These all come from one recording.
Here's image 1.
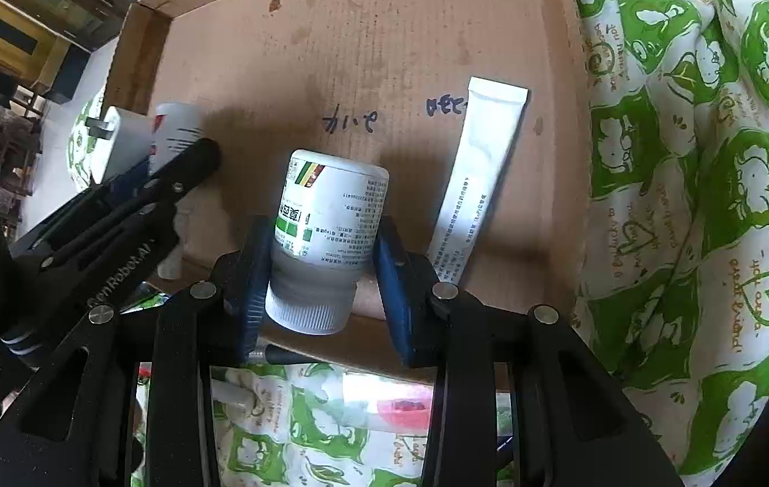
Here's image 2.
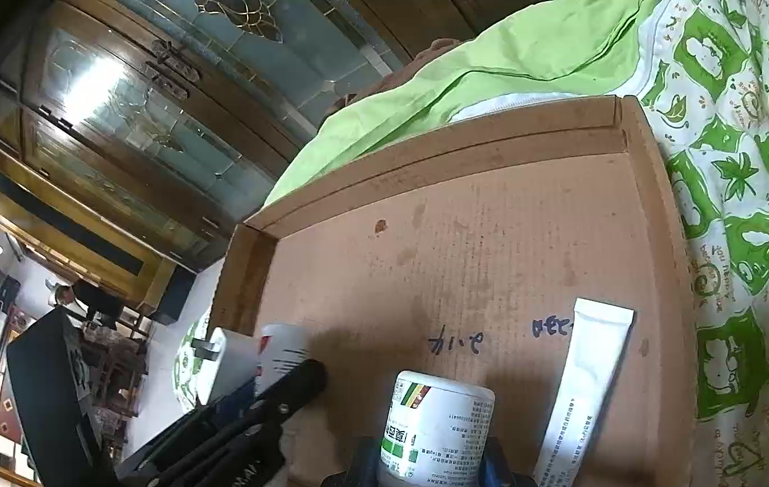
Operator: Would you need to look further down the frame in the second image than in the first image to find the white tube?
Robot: yes
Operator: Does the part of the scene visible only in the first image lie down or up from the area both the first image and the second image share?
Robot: down
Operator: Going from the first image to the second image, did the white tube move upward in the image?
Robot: no
